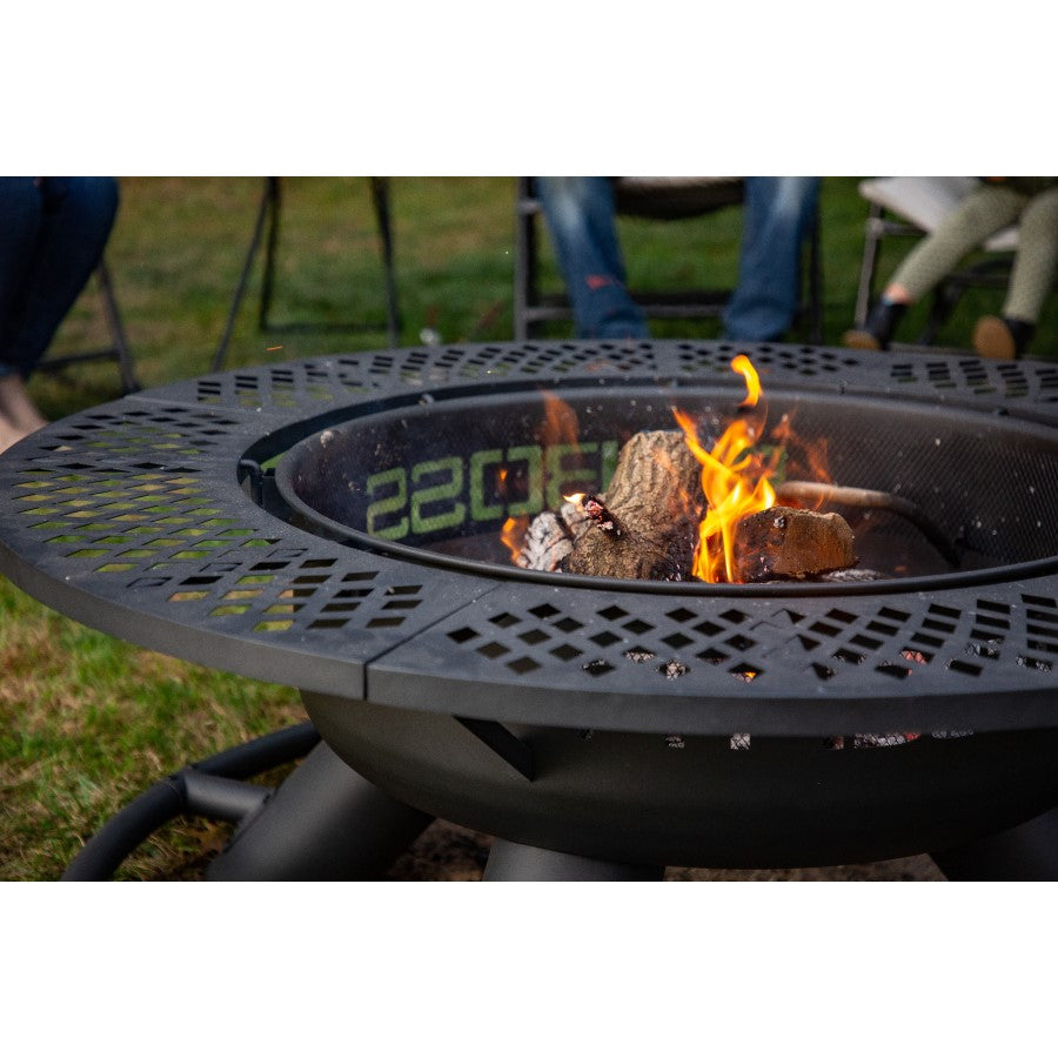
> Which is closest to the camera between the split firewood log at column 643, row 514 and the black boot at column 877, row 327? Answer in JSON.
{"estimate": "split firewood log"}
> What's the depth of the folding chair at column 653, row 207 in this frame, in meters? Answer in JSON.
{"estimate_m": 3.41}
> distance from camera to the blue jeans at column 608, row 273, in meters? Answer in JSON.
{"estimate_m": 3.26}
